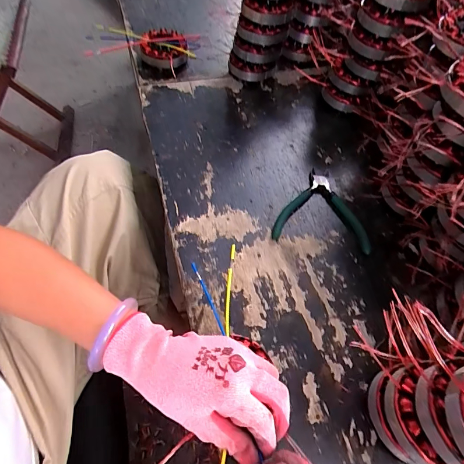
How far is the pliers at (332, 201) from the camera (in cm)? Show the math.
Edge pixels: (271, 231), (371, 247)
Physical size parallel to the image plane: about 14.4 cm
Size in the image = sqrt((371 - 271)^2 + (247 - 231)^2) = 101 px
Focal length: about 330 px
Depth = focal length * physical size / size in the image = 330 * 14.4 / 101 = 47.0 cm
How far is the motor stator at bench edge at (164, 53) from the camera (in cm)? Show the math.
Edge pixels: (138, 47), (187, 47)
Physical size parallel to the image plane: about 9.3 cm
Size in the image = 187 - 138 = 49 px
Depth = focal length * physical size / size in the image = 330 * 9.3 / 49 = 62.6 cm
